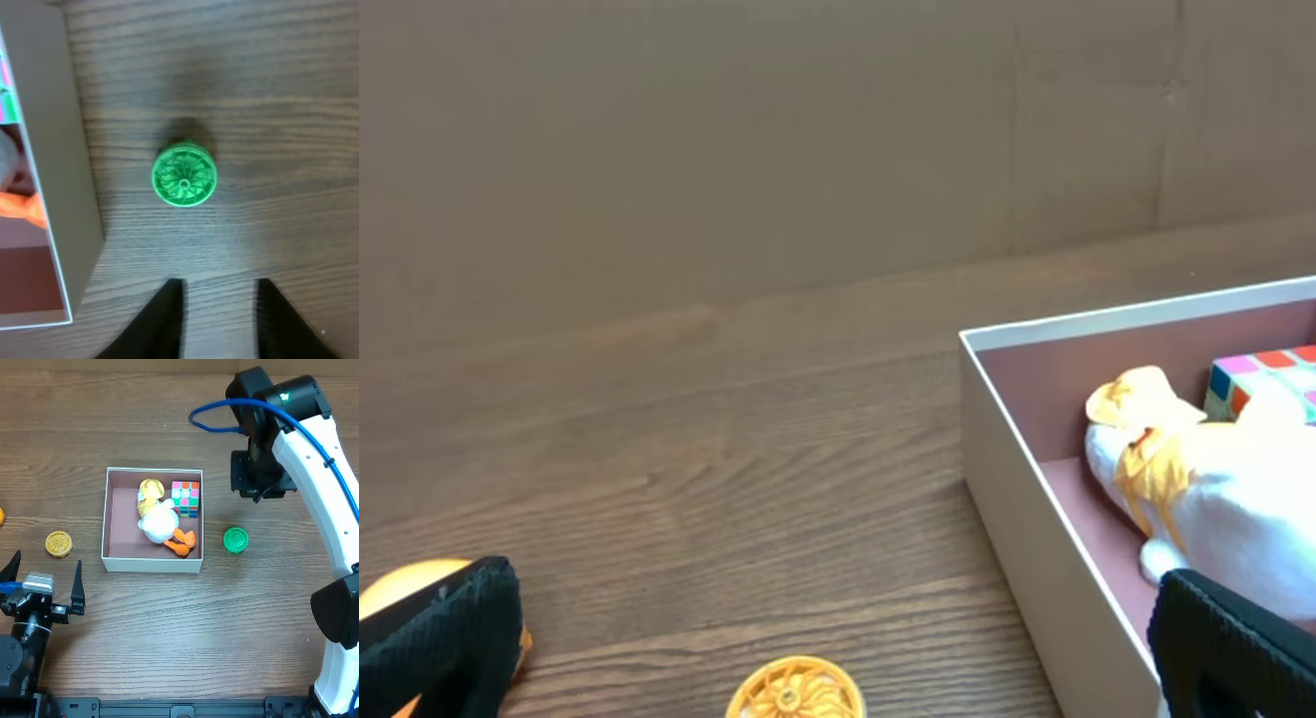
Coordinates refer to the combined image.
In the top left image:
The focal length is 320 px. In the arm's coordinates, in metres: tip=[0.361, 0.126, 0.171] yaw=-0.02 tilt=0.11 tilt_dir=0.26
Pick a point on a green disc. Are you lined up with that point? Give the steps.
Green disc: pixel (185, 177)
Where the gripper would land: (191, 139)
Error right in the image: about -0.005 m
Error up in the image: about -0.026 m
Image right, in the arm's axes = (cos(yaw), sin(yaw)) = (cos(-0.02), sin(-0.02)) = (1.000, -0.020)
Image up, in the arm's axes = (-sin(yaw), cos(yaw)) = (0.020, 1.000)
Move = error right * image right + error up * image up = -0.005 * (1.000, -0.020) + (-0.026) * (0.020, 1.000) = (-0.006, -0.026) m
New position = tip + move = (0.361, 0.126) + (-0.006, -0.026) = (0.355, 0.100) m
Distance to move = sqrt((-0.006)^2 + (-0.026)^2) = 0.027 m
Lined up (within 0.02 m)? 0.027 >= 0.02, so no
